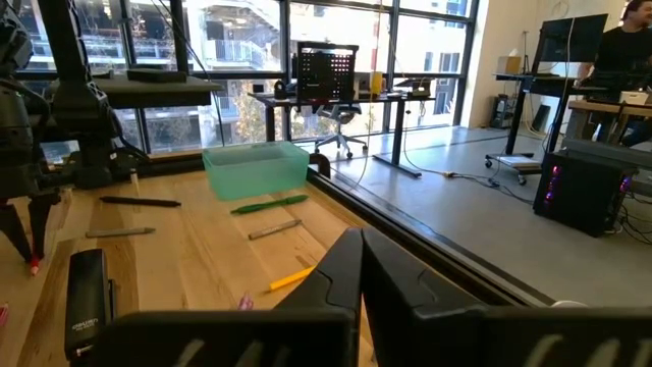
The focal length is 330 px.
* **closest to lens, the black box at (86,294) or pixel (346,160):** the black box at (86,294)
* **farther object (pixel (562,269) | pixel (370,146)):** pixel (370,146)
* **closer one (pixel (108,55), pixel (405,68)):** pixel (108,55)
* **pixel (612,207) camera depth:** 2.21 meters
* **depth to pixel (283,37):** 3.72 meters
* **direct distance the black box at (86,294)–pixel (562,269):** 2.26 meters
